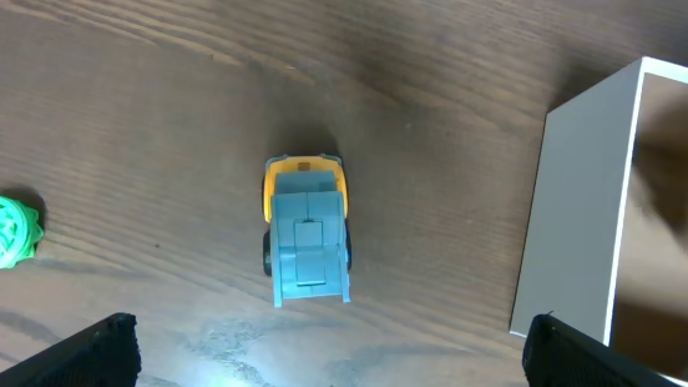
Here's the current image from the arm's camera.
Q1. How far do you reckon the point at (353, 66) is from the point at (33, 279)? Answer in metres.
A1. Close to 0.299 meters.

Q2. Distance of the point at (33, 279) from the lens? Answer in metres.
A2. It's about 0.288 meters away.

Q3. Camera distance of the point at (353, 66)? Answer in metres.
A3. That's 0.343 meters.

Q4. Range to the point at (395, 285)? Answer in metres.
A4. About 0.317 meters from the camera.

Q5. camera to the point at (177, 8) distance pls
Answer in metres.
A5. About 0.335 meters.

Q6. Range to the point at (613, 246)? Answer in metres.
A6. It's 0.235 meters away.

